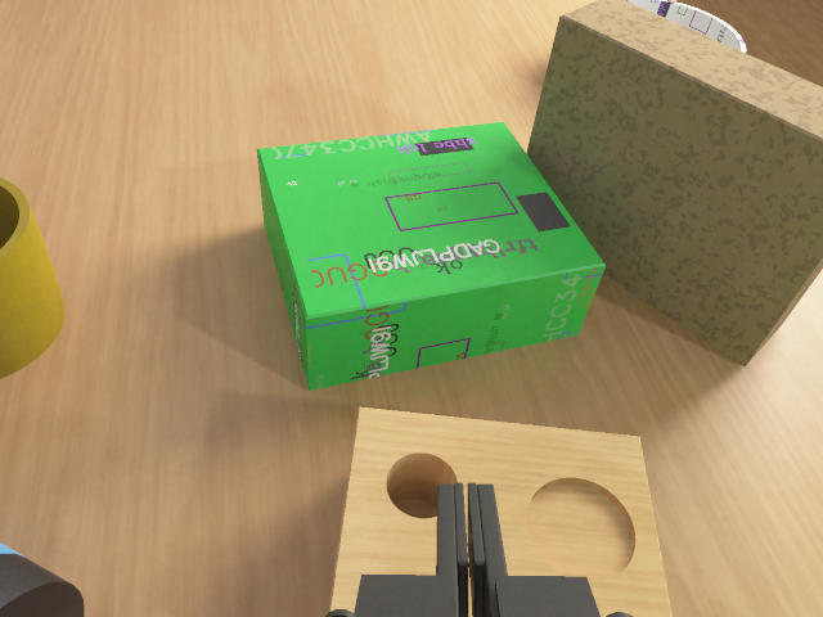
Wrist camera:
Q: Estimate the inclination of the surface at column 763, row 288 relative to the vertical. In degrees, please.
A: 0
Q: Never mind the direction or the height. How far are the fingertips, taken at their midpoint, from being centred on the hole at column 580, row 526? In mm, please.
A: 42
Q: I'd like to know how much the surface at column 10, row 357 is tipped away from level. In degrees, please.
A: 86
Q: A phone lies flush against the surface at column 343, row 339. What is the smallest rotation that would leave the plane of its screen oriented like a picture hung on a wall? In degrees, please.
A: 0
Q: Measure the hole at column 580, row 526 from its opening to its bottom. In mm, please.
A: 3
